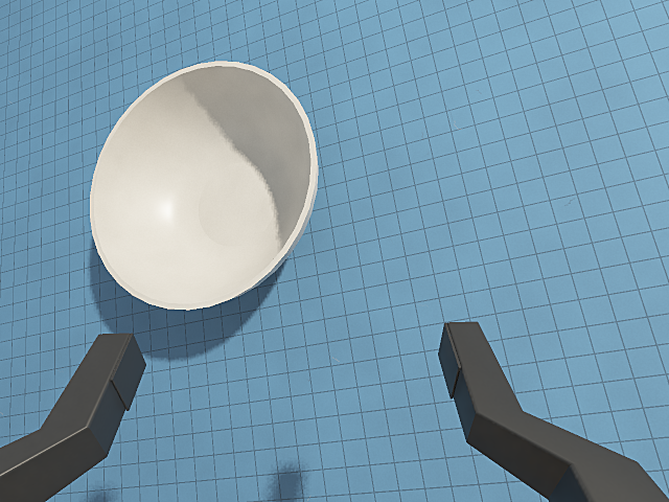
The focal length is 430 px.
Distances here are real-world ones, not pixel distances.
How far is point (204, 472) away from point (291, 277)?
0.408 feet

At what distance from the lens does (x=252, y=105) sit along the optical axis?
0.263m

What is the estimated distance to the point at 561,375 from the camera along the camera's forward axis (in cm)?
21.1

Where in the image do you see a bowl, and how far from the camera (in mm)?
[204, 185], 288 mm

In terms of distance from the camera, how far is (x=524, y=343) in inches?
8.60

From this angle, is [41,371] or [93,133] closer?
[41,371]

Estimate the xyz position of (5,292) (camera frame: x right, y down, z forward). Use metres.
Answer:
(-0.248, 0.031, 0.327)

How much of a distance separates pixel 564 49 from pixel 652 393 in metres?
0.183

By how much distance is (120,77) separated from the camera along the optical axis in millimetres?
335

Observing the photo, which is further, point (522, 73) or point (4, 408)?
point (4, 408)

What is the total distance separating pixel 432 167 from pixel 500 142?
39 mm

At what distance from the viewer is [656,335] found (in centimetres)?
20.3

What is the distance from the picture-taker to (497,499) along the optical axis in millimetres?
209

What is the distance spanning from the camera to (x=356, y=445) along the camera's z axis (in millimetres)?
233

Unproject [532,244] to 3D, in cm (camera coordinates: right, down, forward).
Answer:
(10.3, -0.4, 22.6)

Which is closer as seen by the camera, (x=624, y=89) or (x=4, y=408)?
(x=624, y=89)

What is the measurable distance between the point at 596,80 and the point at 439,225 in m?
0.113

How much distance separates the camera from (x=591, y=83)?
0.233 meters
